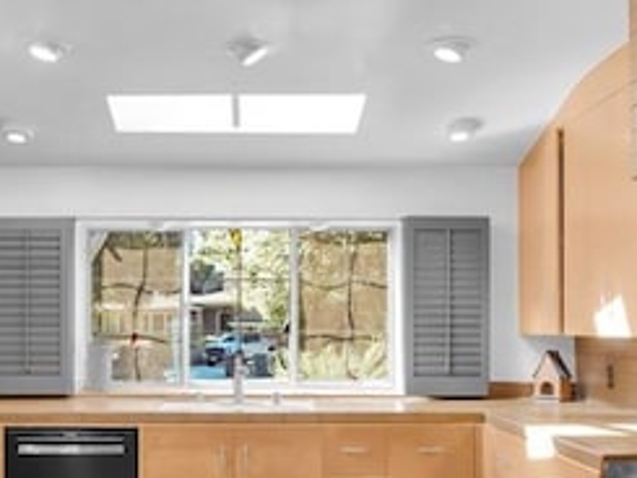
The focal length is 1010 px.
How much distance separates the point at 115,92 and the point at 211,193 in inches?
46.1

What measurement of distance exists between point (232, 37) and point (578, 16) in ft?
3.82

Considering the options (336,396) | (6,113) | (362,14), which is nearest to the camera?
(362,14)

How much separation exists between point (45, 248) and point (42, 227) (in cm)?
10

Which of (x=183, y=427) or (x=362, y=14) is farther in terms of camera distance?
(x=183, y=427)

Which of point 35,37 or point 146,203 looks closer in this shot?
point 35,37

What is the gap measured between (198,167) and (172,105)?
46cm

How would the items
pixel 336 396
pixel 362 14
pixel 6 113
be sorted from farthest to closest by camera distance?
pixel 336 396 > pixel 6 113 > pixel 362 14

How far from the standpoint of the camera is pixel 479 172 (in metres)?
5.27

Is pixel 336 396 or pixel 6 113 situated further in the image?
pixel 336 396

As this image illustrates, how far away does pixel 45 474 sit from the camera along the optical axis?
436 centimetres

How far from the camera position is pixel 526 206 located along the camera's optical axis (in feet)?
16.7

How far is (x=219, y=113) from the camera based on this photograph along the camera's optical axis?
486 centimetres

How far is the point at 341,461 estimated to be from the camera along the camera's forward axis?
14.5 feet

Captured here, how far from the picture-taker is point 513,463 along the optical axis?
13.0 feet

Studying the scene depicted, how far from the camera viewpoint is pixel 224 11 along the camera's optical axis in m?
3.36

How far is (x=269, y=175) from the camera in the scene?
5.24 metres

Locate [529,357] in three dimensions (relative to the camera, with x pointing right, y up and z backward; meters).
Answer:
(1.05, -0.60, -5.15)

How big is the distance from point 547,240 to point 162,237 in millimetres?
1949

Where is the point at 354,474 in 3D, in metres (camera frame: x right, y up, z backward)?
(0.16, -1.04, -4.42)

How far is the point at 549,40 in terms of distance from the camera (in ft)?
12.2

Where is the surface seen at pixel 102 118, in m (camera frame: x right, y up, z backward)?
(-0.96, 0.53, -4.47)

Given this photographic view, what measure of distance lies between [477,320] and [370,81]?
1.53 metres
